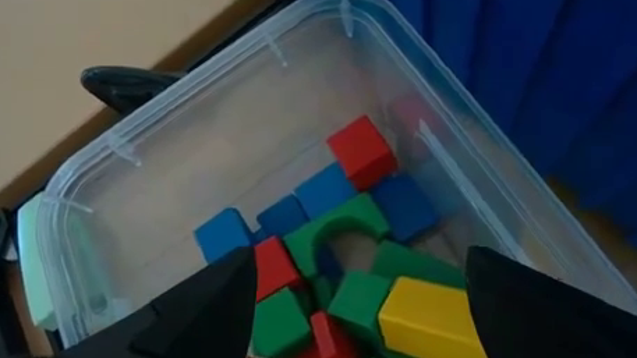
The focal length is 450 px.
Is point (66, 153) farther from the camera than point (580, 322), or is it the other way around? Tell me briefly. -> Point (66, 153) is further away.
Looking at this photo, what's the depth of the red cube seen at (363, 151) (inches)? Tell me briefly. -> Estimated at 10.7 in.
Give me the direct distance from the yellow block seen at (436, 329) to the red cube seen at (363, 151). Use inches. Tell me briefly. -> Looks like 4.3 in.
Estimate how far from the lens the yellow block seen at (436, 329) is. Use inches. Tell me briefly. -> Roughly 8.5 in.
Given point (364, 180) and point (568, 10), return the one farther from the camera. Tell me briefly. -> It's point (364, 180).
